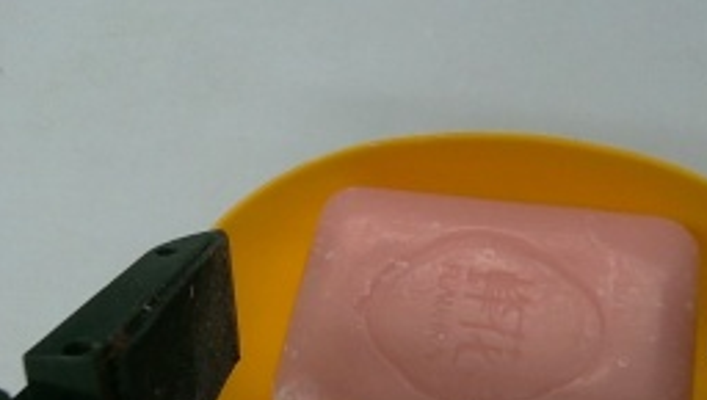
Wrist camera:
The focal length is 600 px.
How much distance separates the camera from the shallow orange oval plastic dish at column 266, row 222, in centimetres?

roughly 12.8 centimetres

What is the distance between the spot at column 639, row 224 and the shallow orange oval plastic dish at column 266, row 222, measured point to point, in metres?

roughly 0.074 metres

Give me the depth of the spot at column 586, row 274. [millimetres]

roughly 104 millimetres

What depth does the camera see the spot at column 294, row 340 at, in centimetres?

roughly 11.5 centimetres

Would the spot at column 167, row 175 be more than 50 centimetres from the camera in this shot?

no

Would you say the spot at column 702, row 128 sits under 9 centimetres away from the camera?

no

